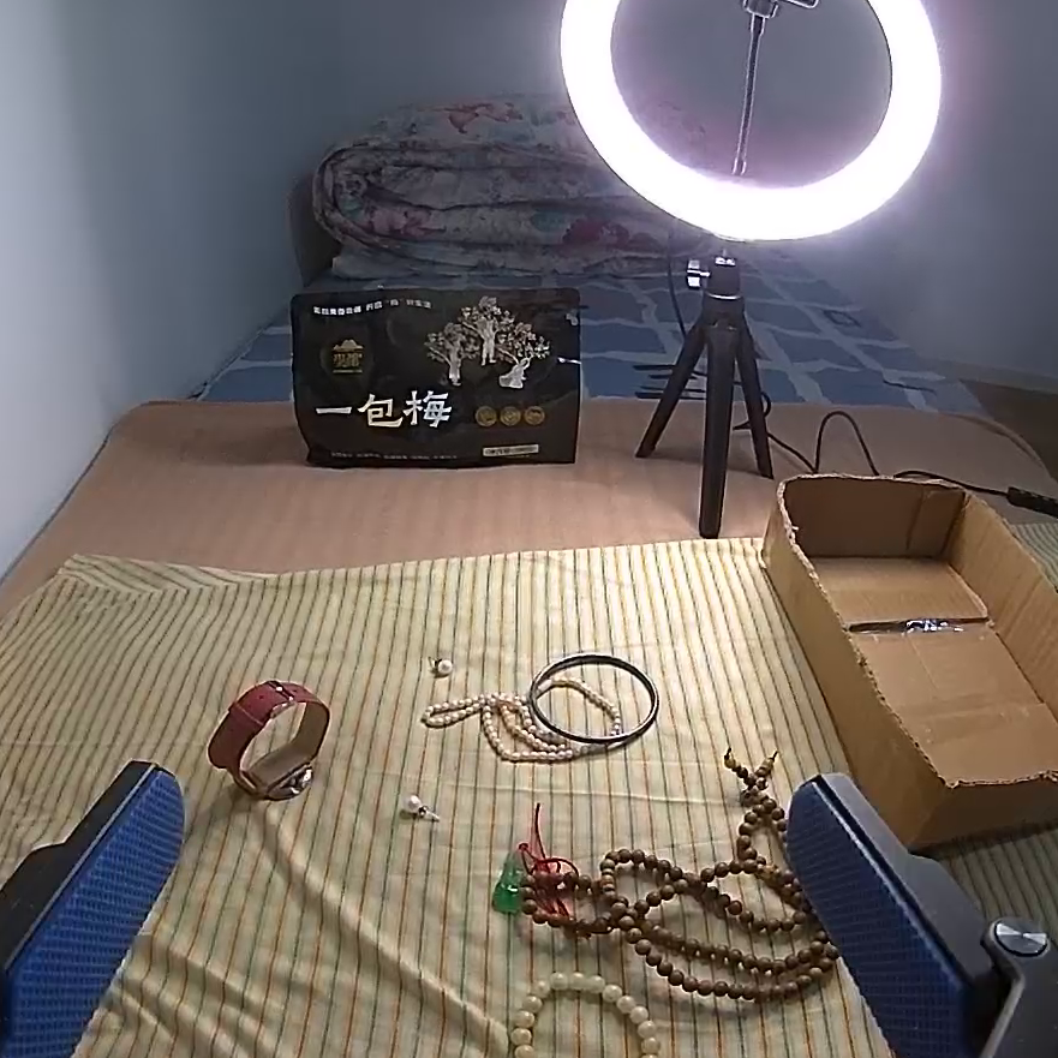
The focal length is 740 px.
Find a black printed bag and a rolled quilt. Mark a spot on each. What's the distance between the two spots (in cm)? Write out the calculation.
Black printed bag: at (436, 378), depth ≈ 58.7 cm
Rolled quilt: at (476, 191), depth ≈ 114.7 cm
Gap in the image plane ≈ 48.5 cm
Depth gap = 114.7 - 58.7 = 56.0 cm
Total distance = √(gap in the image plane² + depth gap²) = √(48.5² + 56.0²) = 74.1 cm
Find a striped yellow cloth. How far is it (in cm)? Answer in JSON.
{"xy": [284, 1009], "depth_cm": 25.6}
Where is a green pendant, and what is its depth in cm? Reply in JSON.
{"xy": [510, 891], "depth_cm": 30.1}
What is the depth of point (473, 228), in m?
1.183
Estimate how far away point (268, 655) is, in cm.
42.6
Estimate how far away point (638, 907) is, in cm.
28.3
